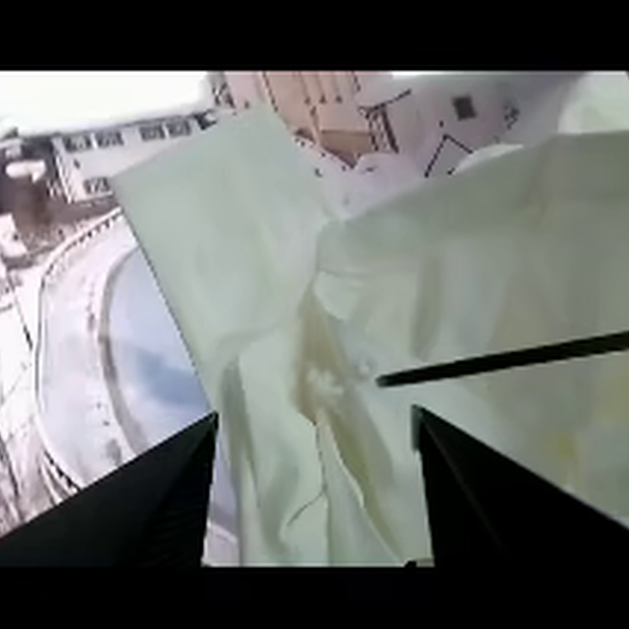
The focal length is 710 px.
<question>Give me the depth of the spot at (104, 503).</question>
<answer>~3.1 inches</answer>
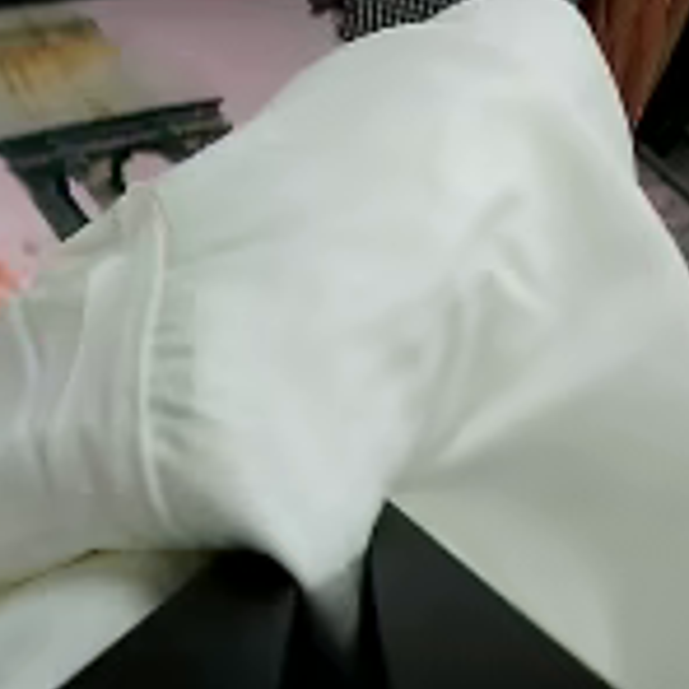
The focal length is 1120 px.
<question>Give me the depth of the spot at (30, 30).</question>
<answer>~36.0 inches</answer>
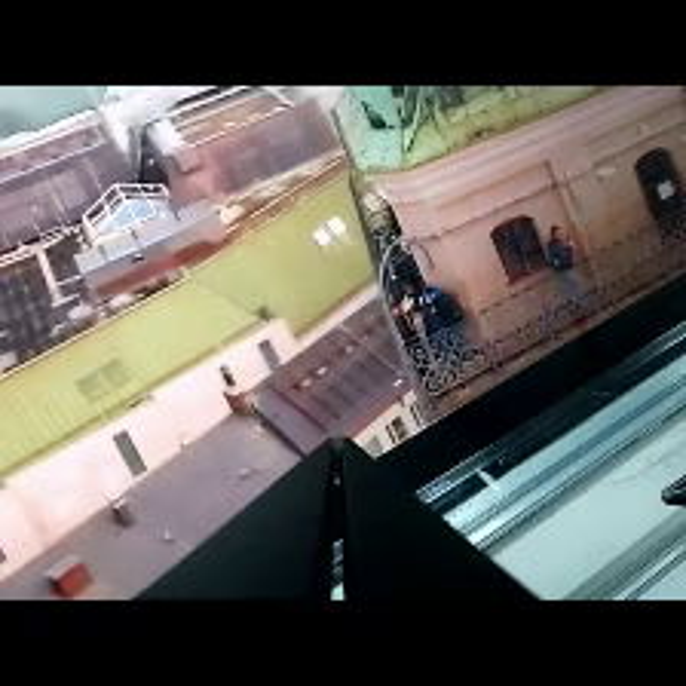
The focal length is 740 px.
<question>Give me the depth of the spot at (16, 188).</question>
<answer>~16.3 inches</answer>
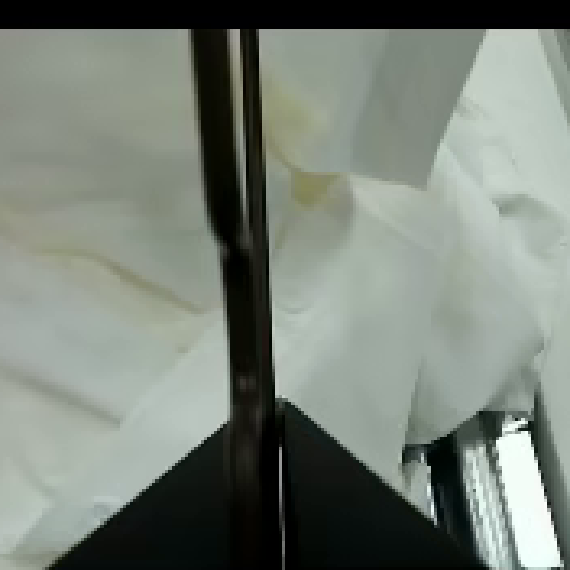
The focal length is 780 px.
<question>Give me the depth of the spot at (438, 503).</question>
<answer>~12.7 inches</answer>
